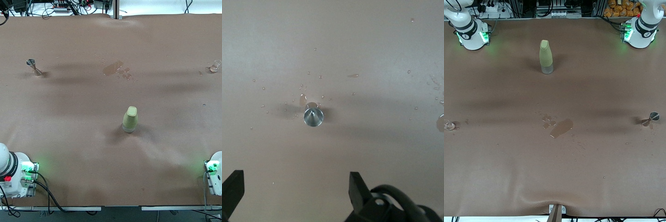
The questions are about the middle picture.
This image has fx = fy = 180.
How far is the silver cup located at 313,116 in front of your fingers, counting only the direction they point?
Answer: 0.277 m
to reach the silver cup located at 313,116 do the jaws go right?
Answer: yes
